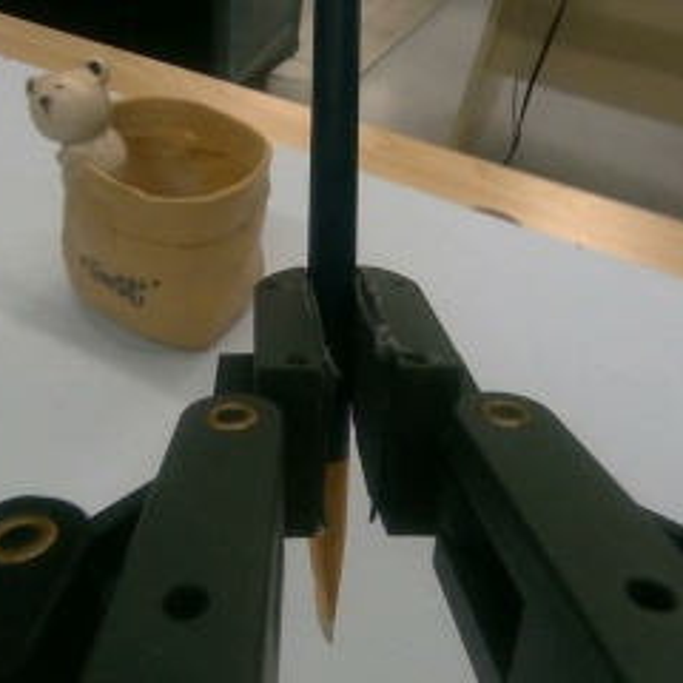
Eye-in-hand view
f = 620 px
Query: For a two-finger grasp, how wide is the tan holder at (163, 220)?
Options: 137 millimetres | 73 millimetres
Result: 73 millimetres
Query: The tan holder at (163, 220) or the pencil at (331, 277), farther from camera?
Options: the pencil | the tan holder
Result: the tan holder
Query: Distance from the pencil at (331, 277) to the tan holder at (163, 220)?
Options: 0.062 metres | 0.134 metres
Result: 0.134 metres
